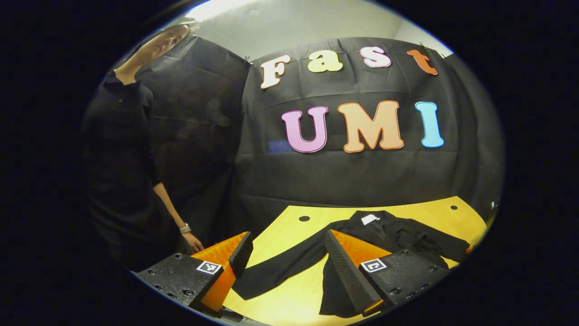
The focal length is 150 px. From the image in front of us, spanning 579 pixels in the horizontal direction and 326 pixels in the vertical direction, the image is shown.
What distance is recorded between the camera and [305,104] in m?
0.821

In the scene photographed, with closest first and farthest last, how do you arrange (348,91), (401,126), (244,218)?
(401,126)
(348,91)
(244,218)

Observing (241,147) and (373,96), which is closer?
(373,96)

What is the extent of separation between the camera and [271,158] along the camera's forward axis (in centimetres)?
96.5

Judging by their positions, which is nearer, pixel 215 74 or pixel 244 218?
pixel 215 74

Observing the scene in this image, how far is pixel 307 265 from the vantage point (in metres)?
0.334

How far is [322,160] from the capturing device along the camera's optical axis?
2.682 ft

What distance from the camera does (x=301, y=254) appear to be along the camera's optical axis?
37.8 cm

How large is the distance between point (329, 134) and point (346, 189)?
37.4 centimetres

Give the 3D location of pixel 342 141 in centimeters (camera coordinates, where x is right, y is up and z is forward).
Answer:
(29.3, 14.6, 74.9)

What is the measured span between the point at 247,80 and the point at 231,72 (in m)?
0.175

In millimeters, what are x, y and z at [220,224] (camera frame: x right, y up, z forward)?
(-438, -430, 753)

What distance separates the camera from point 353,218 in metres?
0.551

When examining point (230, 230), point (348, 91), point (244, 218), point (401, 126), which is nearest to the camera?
point (401, 126)

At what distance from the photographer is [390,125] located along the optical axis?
0.599 metres

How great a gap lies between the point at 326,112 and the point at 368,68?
1.488ft

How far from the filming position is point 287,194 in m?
0.935

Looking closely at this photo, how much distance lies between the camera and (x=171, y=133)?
1.652 feet

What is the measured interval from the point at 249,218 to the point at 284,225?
577 millimetres

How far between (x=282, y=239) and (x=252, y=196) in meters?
0.582

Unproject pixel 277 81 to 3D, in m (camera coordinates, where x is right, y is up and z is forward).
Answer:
(-0.091, 0.690, 0.878)

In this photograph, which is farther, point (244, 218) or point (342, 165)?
point (244, 218)

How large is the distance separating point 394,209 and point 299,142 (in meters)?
0.712
